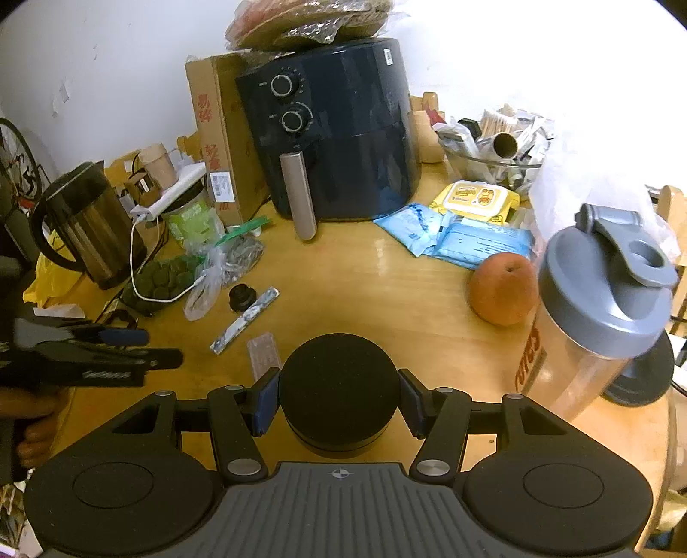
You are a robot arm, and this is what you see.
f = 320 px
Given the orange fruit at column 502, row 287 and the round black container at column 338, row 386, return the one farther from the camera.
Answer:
the orange fruit
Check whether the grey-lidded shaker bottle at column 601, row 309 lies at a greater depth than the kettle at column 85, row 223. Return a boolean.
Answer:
false
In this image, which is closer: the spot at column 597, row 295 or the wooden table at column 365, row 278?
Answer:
the spot at column 597, row 295
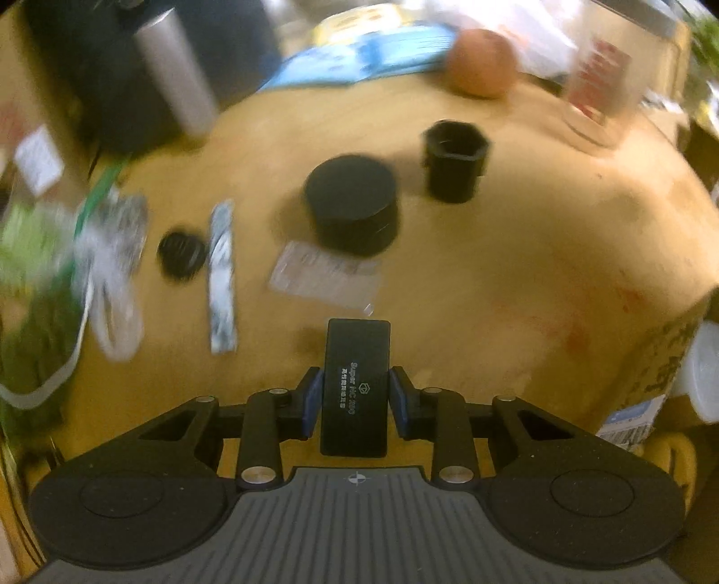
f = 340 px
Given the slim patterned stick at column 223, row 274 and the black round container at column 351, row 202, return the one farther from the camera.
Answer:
the slim patterned stick
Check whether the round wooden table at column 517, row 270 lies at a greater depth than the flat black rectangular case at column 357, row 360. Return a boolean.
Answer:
true
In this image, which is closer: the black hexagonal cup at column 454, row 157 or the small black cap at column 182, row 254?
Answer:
the black hexagonal cup
